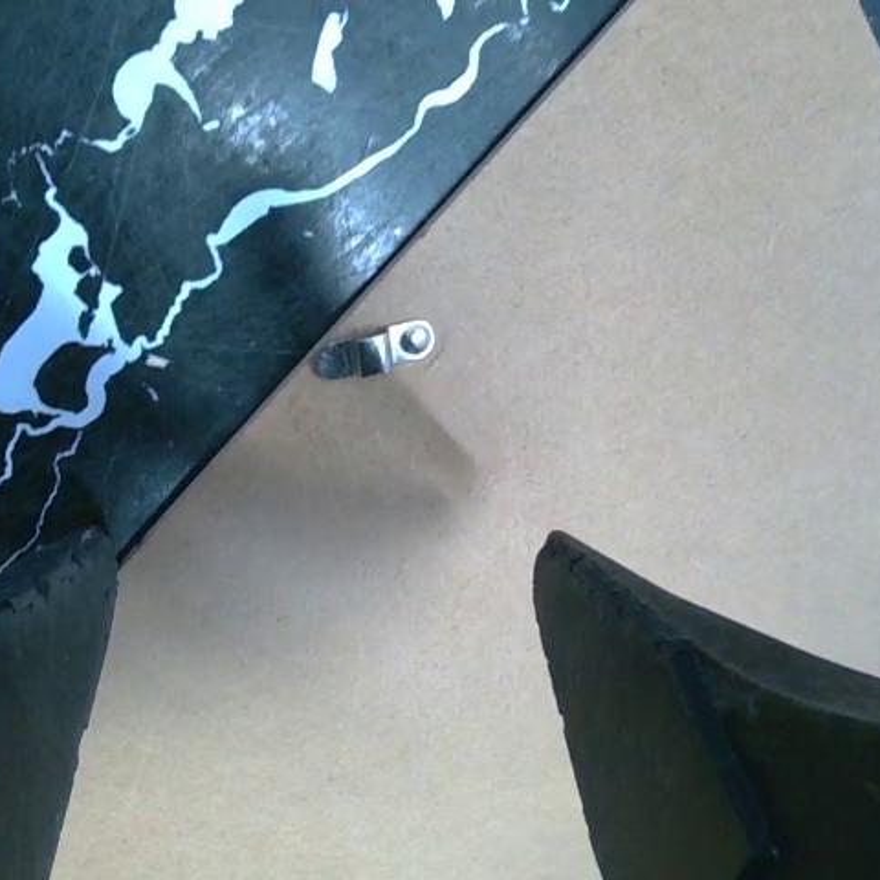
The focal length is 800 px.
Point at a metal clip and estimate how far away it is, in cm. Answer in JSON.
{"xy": [352, 358], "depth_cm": 14.7}
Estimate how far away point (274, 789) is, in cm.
18.6
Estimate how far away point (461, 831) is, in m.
0.212
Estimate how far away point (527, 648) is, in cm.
19.1
